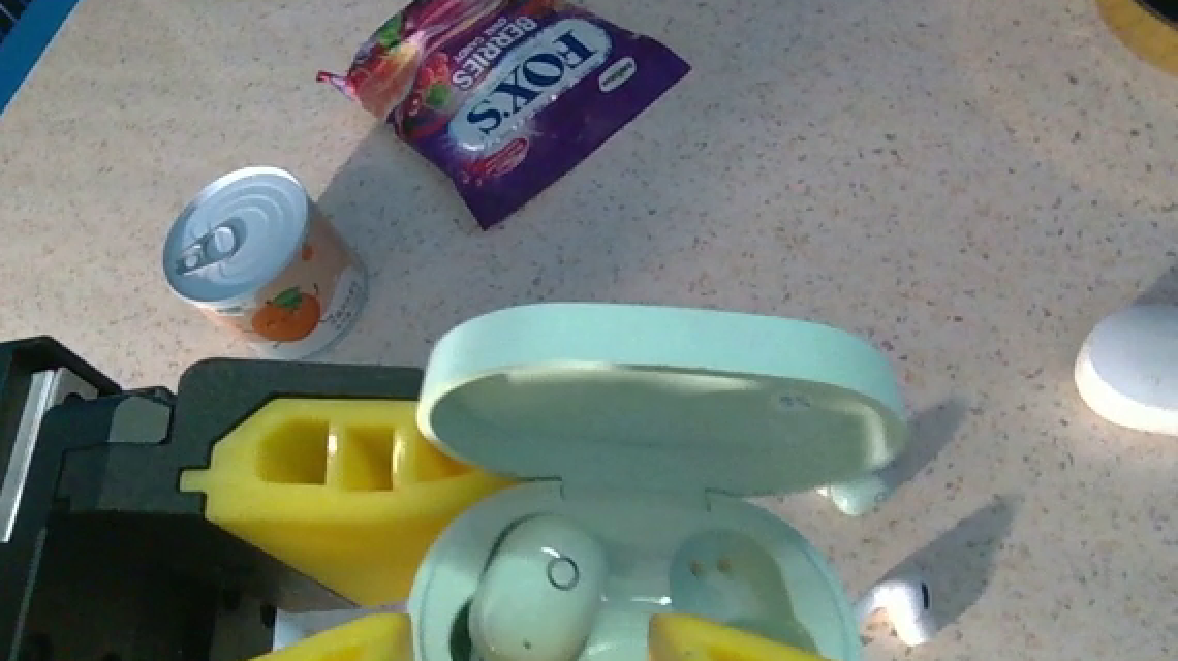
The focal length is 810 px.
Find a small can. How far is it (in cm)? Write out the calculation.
Position in the image: (259, 257)
Edge pixels: (195, 196), (340, 341)
Span in pixels = sqrt((340 - 195)^2 + (341 - 196)^2) = 205 px
Real span: about 9.7 cm
Distance = focal length * real span / span in pixels = 810 * 9.7 / 205 = 38.3 cm
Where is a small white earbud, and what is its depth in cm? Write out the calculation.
Position in the image: (900, 608)
Edge pixels: (887, 578), (901, 640)
Span in pixels = sqrt((901 - 887)^2 + (640 - 578)^2) = 64 px
Real span: about 2.0 cm
Distance = focal length * real span / span in pixels = 810 * 2.0 / 64 = 25.3 cm
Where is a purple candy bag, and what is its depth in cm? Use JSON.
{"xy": [509, 81], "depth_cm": 40.0}
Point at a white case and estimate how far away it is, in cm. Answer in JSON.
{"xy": [1139, 364], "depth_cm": 26.3}
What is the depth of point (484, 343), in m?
0.091
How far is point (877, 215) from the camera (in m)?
0.346
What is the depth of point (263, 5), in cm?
55.7
